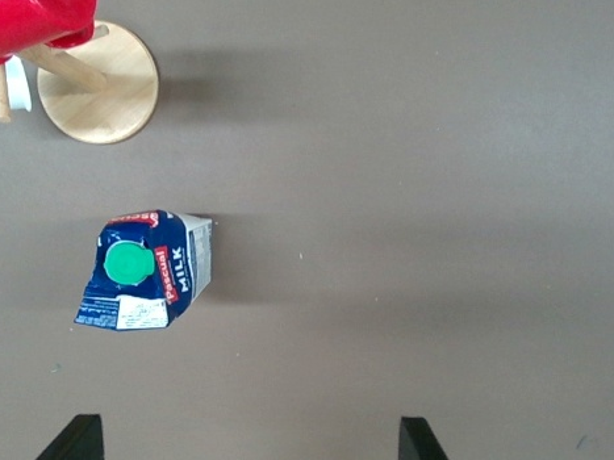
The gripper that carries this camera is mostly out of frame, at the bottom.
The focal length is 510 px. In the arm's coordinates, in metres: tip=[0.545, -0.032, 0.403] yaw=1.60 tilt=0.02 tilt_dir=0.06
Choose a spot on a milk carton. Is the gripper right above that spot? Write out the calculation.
Milk carton: at (151, 270)
Spot straight below the gripper: (274, 271)
Gap right in the image ≈ -0.086 m
Gap up in the image ≈ 0.030 m
Image right, in the arm's axes = (cos(yaw), sin(yaw)) = (cos(1.60), sin(1.60)) = (-0.029, 1.000)
Image up, in the arm's axes = (-sin(yaw), cos(yaw)) = (-1.000, -0.029)
Move = gap right · image right + gap up · image up = -0.086 · (-0.029, 1.000) + 0.030 · (-1.000, -0.029) = (-0.028, -0.087) m
Target = tip + move = (0.545, -0.032) + (-0.028, -0.087) = (0.517, -0.119) m
Distance to move = √((-0.028)² + (-0.087)²) = 0.091 m
Lined up (within 0.02 m)? 0.091 ≥ 0.02, so no
